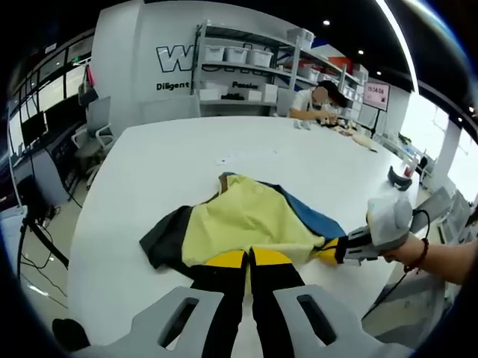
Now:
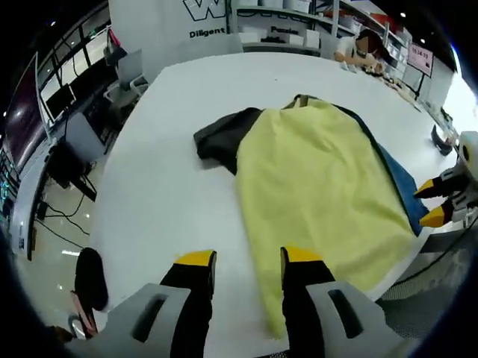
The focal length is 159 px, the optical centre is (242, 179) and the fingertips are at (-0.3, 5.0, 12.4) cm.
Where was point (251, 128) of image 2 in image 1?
[186, 230]
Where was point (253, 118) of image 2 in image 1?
[186, 219]
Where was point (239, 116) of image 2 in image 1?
[174, 219]
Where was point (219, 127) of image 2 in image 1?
[163, 233]
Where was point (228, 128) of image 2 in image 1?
[168, 233]
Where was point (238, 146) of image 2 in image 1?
[181, 251]
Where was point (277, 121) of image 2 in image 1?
[206, 217]
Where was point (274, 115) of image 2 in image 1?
[203, 212]
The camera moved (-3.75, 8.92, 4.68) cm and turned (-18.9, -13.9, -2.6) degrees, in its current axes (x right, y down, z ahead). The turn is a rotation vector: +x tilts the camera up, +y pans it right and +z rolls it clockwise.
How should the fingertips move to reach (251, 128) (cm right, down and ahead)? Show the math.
In image 1: (186, 230)
Lens distortion: too large to triangulate
Depth ≈ 26.4 cm
Right of the camera ≈ 1.5 cm
Down from the camera ≈ -8.7 cm
From the fingertips = (right, down, depth) − fingertips = (1.5, -8.7, 26.4) − (-0.3, 5.0, 12.4) = (1.8, -13.7, 14.0) cm
Between the fingers? no
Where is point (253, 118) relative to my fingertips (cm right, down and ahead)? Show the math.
In image 1: (186, 219)
Lens distortion: too large to triangulate
Depth ≈ 27.5 cm
Right of the camera ≈ 2.0 cm
Down from the camera ≈ -11.1 cm
From the fingertips = (right, down, depth) − fingertips = (2.0, -11.1, 27.5) − (-0.3, 5.0, 12.4) = (2.3, -16.1, 15.1) cm
Between the fingers? no
